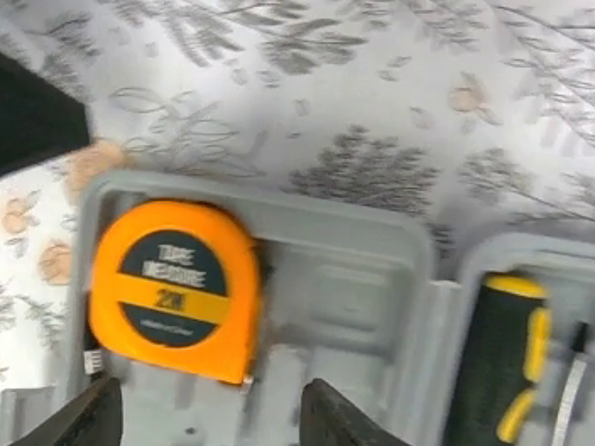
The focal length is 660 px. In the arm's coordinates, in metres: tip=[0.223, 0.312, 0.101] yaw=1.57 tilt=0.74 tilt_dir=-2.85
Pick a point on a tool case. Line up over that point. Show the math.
Tool case: pixel (362, 318)
Where the gripper would land: (278, 325)
Offset right in the picture: about 0.029 m
Offset up in the picture: about 0.003 m
Picture right, in the arm's axes = (cos(yaw), sin(yaw)) = (cos(1.57), sin(1.57)) = (0.001, 1.000)
Picture up, in the arm's axes = (-sin(yaw), cos(yaw)) = (-1.000, 0.001)
Move = offset right * picture right + offset up * picture up = 0.029 * (0.001, 1.000) + 0.003 * (-1.000, 0.001) = (-0.003, 0.029) m
Goal = tip + move = (0.223, 0.312) + (-0.003, 0.029) = (0.220, 0.341) m
Distance to move = sqrt((-0.003)^2 + 0.029^2) = 0.029 m
Lined up to begin with (within 0.02 m)? 0.029 >= 0.02, so no
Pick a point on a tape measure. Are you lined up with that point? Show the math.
Tape measure: pixel (174, 298)
Where the gripper would land: (278, 325)
Offset right in the picture: about -0.032 m
Offset up in the picture: about 0.011 m
Picture right, in the arm's axes = (cos(yaw), sin(yaw)) = (cos(1.57), sin(1.57)) = (0.001, 1.000)
Picture up, in the arm's axes = (-sin(yaw), cos(yaw)) = (-1.000, 0.001)
Move = offset right * picture right + offset up * picture up = -0.032 * (0.001, 1.000) + 0.011 * (-1.000, 0.001) = (-0.011, -0.032) m
Goal = tip + move = (0.223, 0.312) + (-0.011, -0.032) = (0.212, 0.280) m
Distance to move = sqrt((-0.011)^2 + (-0.032)^2) = 0.034 m
Lined up (within 0.02 m)? 0.034 >= 0.02, so no
